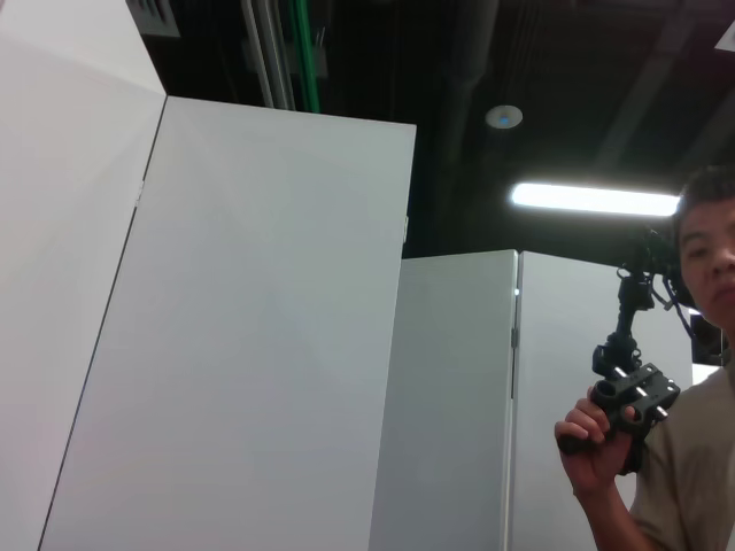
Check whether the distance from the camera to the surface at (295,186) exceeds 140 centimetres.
Nope.

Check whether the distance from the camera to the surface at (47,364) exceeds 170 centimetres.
Nope.

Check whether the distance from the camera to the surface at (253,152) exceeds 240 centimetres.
Nope.

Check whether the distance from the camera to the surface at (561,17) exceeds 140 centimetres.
Yep.

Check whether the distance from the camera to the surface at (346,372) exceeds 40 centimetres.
Yep.

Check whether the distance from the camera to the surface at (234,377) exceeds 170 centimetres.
Nope.

